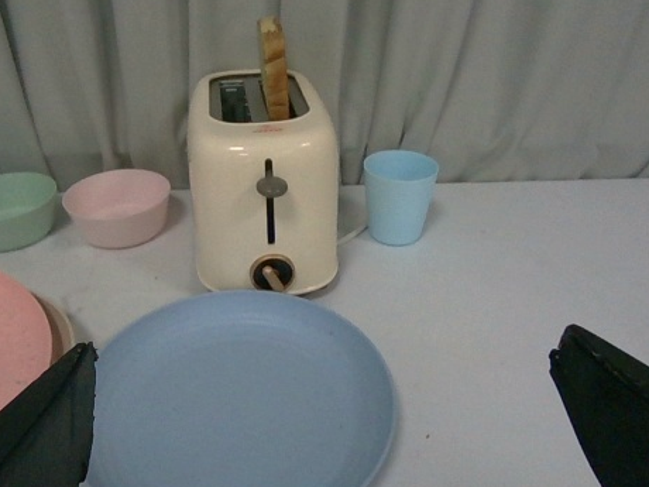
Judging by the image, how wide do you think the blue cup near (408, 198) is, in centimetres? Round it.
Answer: ~7 centimetres.
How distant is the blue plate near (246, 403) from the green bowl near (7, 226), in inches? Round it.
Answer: ~13 inches.
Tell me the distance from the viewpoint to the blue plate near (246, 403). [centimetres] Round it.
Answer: ~42 centimetres.
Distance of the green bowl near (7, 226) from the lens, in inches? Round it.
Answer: ~23 inches.
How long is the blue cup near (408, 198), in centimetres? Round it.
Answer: ~11 centimetres.
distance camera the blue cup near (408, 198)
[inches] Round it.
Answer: ~22 inches.
